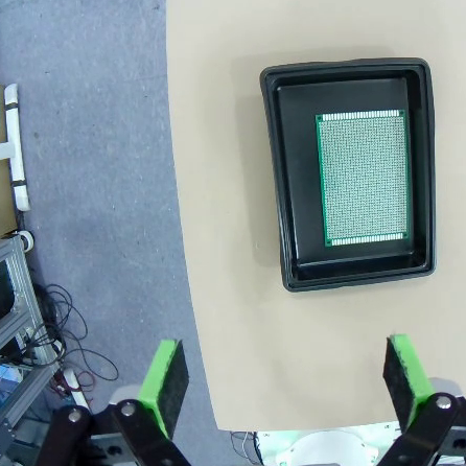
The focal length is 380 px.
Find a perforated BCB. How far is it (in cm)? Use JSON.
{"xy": [364, 178], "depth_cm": 32.9}
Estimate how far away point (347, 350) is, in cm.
38.5
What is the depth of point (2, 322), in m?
1.052
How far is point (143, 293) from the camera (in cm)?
132.6
